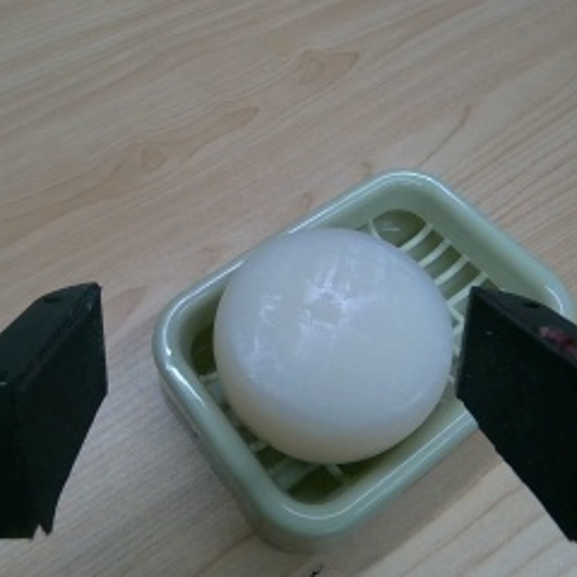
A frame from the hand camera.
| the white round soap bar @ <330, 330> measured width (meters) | 0.063 |
